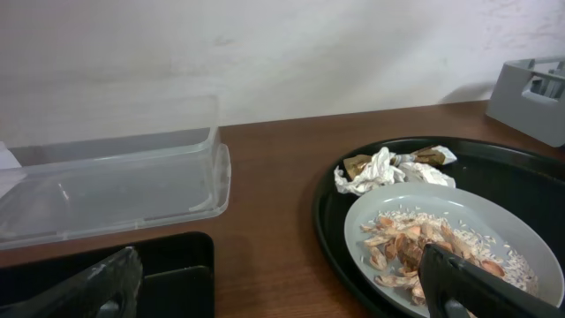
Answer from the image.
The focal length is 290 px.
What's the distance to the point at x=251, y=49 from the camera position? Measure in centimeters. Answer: 55.5 cm
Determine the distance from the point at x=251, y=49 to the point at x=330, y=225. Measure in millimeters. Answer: 383 mm
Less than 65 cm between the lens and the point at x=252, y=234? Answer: yes
